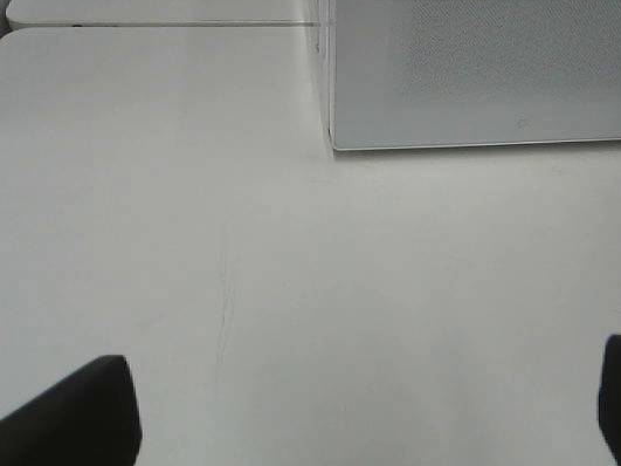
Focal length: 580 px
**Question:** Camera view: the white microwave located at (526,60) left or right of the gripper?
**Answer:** right

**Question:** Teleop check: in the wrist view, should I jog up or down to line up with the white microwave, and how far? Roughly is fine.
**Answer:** 45mm up

